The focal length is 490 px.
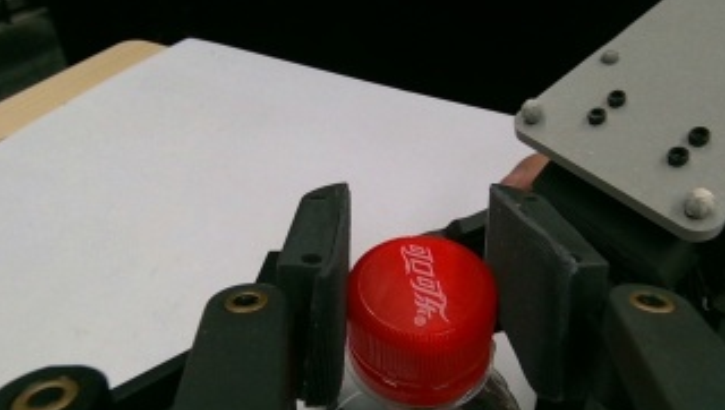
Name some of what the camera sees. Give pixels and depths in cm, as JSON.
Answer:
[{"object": "red cap", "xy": [420, 313], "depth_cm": 9.5}]

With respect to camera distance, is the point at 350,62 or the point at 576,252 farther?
the point at 350,62

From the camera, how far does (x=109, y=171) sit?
435mm

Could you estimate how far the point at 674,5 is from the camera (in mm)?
142

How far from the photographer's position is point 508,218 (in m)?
0.099

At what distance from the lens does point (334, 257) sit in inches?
3.37

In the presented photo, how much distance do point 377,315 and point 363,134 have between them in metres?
0.409

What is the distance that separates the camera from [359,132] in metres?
0.498

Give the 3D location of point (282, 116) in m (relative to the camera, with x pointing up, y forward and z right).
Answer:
(0.090, 0.512, -0.082)

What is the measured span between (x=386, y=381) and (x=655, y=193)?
0.086 metres

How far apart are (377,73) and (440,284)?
95.8 cm

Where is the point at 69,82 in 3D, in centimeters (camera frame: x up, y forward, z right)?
(13.8, 57.2, -33.0)

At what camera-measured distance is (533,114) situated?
14.5 centimetres

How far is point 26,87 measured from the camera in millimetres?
1654

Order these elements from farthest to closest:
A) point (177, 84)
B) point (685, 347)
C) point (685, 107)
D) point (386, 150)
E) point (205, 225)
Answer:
1. point (177, 84)
2. point (386, 150)
3. point (205, 225)
4. point (685, 107)
5. point (685, 347)

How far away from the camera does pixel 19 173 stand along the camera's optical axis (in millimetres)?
427

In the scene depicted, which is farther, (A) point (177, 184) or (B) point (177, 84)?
(B) point (177, 84)

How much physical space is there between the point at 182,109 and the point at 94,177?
12.0 cm
